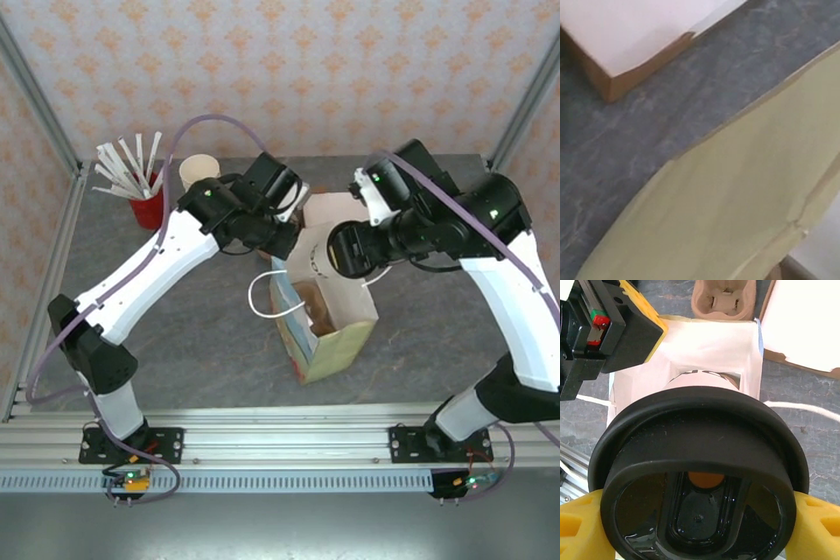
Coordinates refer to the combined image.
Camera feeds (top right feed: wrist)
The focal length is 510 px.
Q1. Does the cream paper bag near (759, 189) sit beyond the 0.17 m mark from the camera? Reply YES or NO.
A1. NO.

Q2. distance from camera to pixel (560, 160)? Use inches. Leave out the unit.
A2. 13.4

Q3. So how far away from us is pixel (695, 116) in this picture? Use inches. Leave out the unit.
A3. 14.3

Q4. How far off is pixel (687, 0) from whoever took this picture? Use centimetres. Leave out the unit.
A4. 34.0

